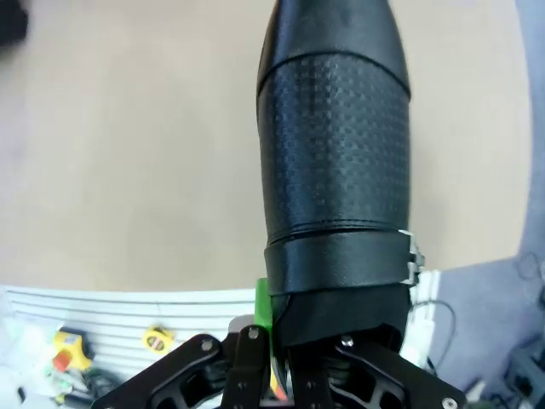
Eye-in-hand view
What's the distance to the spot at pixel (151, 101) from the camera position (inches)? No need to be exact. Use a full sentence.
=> The spot at pixel (151, 101) has a depth from the camera of 12 in.
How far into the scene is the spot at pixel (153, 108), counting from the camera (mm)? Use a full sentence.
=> In this image, the depth of the spot at pixel (153, 108) is roughly 313 mm.
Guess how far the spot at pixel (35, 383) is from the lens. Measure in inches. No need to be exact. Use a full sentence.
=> The estimated depth of the spot at pixel (35, 383) from the camera is 19 in.
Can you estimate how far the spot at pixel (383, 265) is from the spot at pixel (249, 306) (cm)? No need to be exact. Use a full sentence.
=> As the crow flies, the spot at pixel (249, 306) to the spot at pixel (383, 265) is 47 cm.
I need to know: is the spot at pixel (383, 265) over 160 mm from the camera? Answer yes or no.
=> no
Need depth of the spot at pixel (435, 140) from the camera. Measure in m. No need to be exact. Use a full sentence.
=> The z-distance from the camera to the spot at pixel (435, 140) is 0.32 m.
